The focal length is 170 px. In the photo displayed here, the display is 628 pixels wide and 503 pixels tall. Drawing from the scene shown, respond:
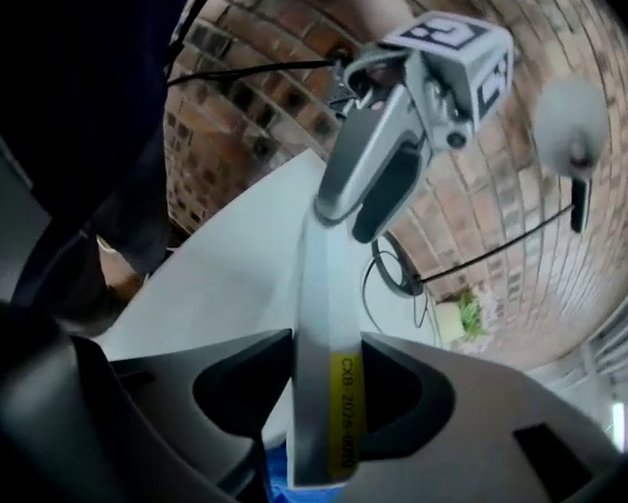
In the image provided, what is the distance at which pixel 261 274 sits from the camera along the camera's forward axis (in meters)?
0.140

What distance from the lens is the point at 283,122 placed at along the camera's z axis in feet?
0.908

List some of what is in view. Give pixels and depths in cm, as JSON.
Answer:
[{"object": "power strip", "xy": [321, 329], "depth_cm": 8.3}]

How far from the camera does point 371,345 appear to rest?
0.078m

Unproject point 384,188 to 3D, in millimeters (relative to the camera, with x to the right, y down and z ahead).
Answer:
(68, -62, 149)

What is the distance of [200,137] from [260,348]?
507 millimetres

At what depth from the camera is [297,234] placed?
0.187 m

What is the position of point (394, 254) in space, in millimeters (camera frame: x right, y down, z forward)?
(187, 9, 364)

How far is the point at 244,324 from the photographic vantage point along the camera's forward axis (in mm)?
115

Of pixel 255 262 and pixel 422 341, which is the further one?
pixel 422 341

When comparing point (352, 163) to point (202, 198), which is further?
point (202, 198)

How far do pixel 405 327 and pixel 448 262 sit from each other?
9.91 inches

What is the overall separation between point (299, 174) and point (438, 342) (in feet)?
1.898

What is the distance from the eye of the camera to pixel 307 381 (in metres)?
0.066

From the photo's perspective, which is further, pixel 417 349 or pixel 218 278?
pixel 218 278

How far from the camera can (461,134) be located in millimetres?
85

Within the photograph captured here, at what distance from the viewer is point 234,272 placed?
125mm

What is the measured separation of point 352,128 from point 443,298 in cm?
63.0
